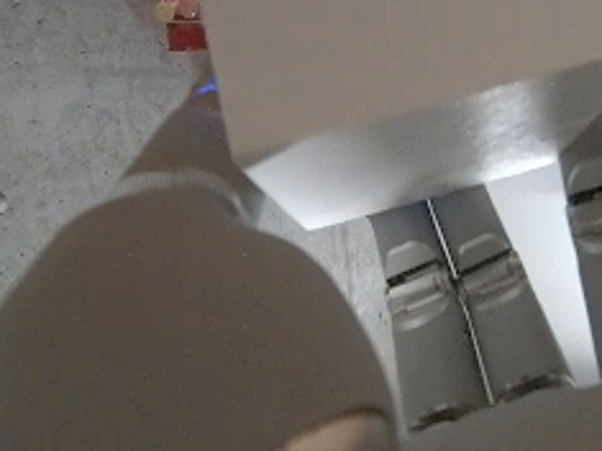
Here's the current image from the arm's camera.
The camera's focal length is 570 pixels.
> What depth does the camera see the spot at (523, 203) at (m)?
about 2.260 meters
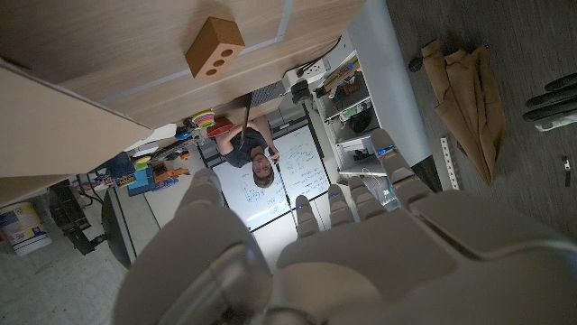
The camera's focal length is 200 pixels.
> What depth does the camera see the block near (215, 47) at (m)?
about 0.312 meters
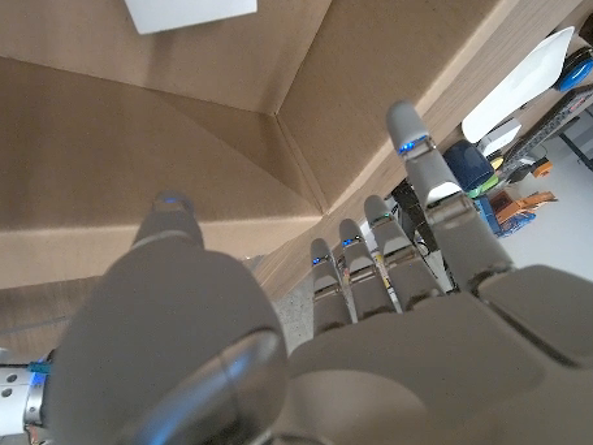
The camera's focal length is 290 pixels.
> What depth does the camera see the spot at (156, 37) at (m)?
about 0.234 meters
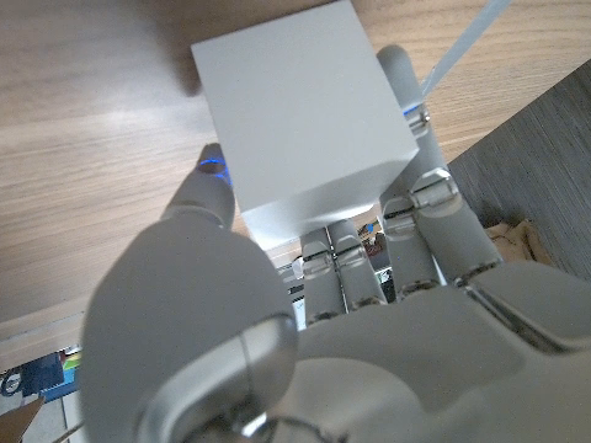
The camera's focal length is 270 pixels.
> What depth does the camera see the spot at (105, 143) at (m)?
about 0.134 meters
